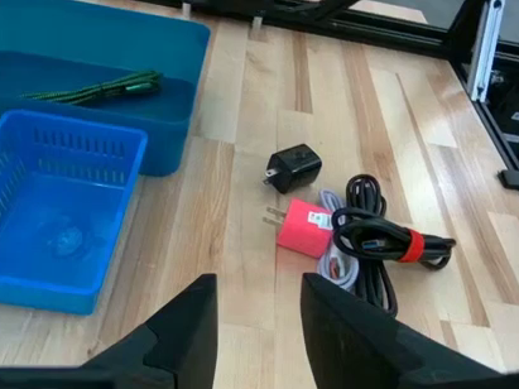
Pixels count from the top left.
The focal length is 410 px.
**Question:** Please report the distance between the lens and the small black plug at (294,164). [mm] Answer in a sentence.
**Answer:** That's 370 mm.

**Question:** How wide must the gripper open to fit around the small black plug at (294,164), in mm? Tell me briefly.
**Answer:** 37 mm, roughly.

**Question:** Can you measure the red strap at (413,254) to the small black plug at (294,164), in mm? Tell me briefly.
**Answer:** Estimated: 125 mm.

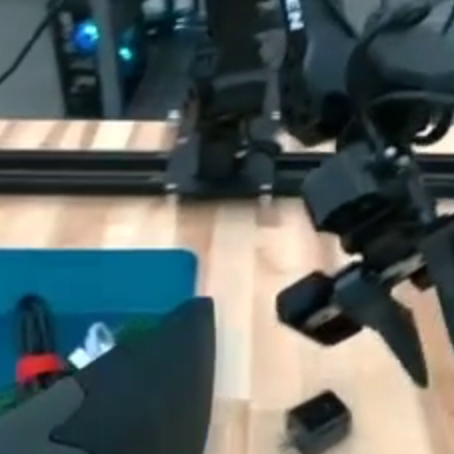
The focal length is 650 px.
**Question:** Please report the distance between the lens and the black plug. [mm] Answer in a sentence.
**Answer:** That's 469 mm.

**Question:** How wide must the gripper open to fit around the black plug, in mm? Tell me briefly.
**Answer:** 50 mm, roughly.

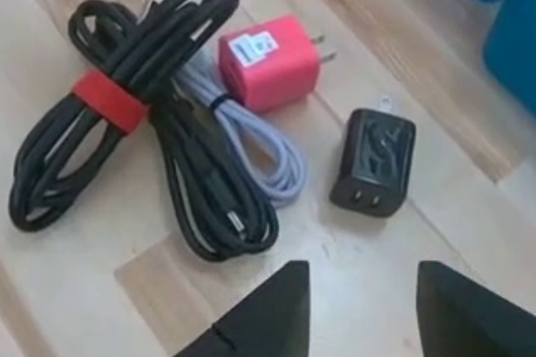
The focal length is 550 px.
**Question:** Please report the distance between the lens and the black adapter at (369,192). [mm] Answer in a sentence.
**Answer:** That's 243 mm.

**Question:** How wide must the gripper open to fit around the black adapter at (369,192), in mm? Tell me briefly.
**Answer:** 31 mm, roughly.

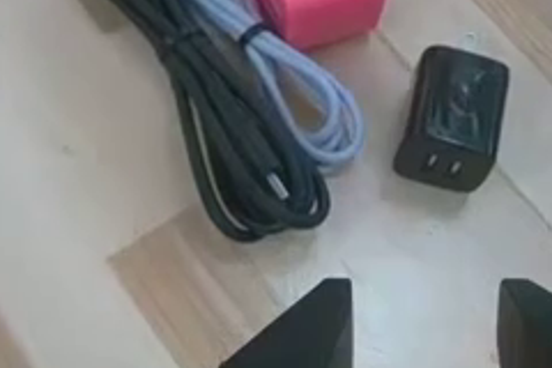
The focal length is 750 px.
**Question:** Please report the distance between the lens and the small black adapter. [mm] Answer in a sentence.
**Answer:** That's 249 mm.

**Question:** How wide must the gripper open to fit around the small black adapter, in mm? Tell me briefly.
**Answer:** 31 mm, roughly.

